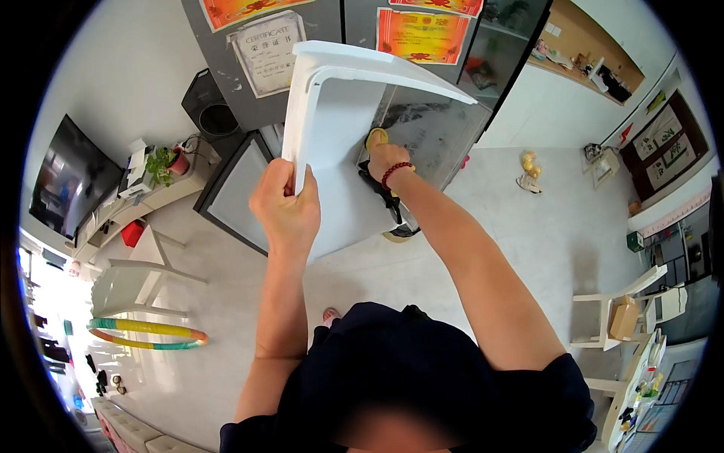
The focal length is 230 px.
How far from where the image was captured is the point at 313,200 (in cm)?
23.8

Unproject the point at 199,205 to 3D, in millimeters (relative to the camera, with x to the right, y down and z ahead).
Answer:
(-601, -75, 643)

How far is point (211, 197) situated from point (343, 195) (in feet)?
1.734

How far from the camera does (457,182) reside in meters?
1.678

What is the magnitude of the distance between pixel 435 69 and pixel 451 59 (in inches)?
3.17

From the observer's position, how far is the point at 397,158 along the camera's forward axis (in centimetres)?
43.8

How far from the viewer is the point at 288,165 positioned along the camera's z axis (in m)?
0.209

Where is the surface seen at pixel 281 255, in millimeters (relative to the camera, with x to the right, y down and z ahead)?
(-101, 31, 243)

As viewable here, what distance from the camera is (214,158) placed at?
1392mm

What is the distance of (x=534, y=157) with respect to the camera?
1677 mm

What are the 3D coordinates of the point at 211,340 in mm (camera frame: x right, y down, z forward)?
(-1161, 814, 1236)

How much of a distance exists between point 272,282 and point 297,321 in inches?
2.63

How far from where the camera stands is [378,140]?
1.629 feet

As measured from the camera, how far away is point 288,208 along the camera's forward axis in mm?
222

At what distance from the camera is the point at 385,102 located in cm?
46.8
